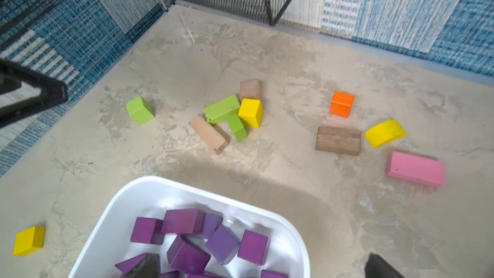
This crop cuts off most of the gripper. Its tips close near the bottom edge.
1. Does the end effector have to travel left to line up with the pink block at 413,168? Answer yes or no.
no
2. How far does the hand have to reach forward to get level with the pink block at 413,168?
169 millimetres in the pointing direction.
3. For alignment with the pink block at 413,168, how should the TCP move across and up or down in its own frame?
Move the gripper 189 millimetres to the right and 50 millimetres down.
